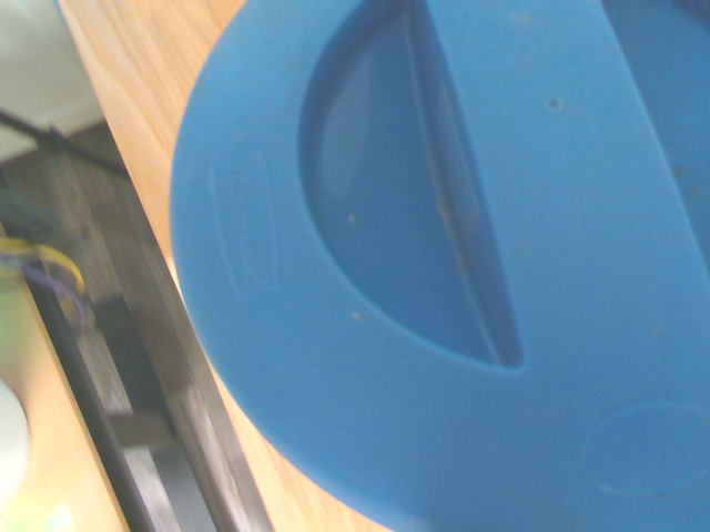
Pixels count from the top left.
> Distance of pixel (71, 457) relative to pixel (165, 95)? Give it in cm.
32.7 cm.
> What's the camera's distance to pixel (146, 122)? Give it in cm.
47.6 cm.
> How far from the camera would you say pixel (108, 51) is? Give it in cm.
48.6 cm.
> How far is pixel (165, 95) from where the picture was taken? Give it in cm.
48.0 cm.
